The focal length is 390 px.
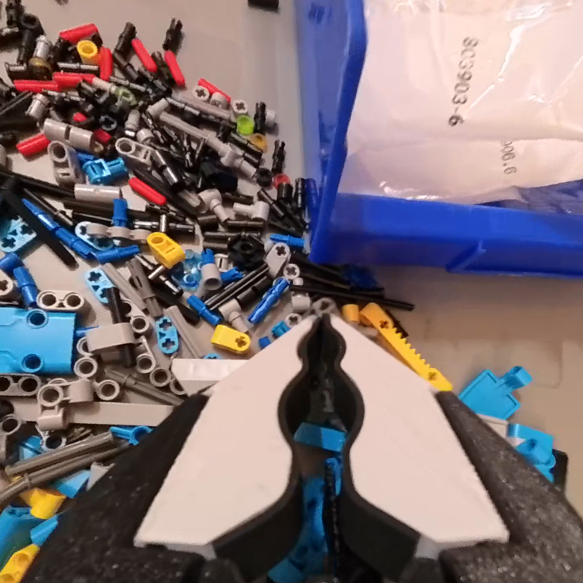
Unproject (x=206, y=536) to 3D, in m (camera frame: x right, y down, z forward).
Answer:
(-0.014, 0.041, 0.059)

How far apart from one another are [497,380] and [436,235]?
82 mm

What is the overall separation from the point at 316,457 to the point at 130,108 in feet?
0.562

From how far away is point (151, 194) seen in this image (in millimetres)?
180

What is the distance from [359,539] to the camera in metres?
0.065

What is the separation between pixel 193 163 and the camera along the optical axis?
18.4 centimetres

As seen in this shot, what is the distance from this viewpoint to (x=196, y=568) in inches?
2.16

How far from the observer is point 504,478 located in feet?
0.213

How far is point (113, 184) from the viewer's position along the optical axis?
18.4 centimetres

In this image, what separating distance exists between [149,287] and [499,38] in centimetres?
15.3

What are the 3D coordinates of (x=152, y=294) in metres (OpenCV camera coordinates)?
(-0.053, 0.003, 0.161)

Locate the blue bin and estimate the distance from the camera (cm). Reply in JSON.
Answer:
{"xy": [515, 236], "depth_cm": 14.8}

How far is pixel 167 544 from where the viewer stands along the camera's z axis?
2.32 inches

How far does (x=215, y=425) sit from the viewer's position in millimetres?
84

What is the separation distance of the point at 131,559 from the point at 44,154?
0.576 ft
